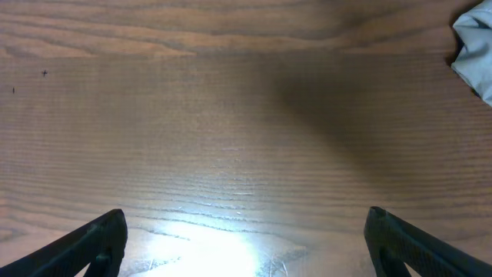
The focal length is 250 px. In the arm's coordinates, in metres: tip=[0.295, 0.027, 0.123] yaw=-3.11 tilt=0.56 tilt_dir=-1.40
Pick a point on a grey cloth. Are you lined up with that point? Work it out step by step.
Grey cloth: at (472, 65)
Going straight down, the gripper lands at: (257, 193)
Error right in the image: about 0.179 m
Error up in the image: about 0.108 m
Image right, in the arm's axes = (cos(yaw), sin(yaw)) = (cos(-3.11), sin(-3.11)) = (-1.000, -0.032)
Image up, in the arm's axes = (-sin(yaw), cos(yaw)) = (0.032, -1.000)
Move = error right * image right + error up * image up = 0.179 * (-1.000, -0.032) + 0.108 * (0.032, -1.000) = (-0.176, -0.114) m
New position = tip + move = (0.295, 0.027) + (-0.176, -0.114) = (0.119, -0.087) m
Distance to move = sqrt((-0.176)^2 + (-0.114)^2) = 0.210 m
Lined up (within 0.02 m)? 0.210 >= 0.02, so no
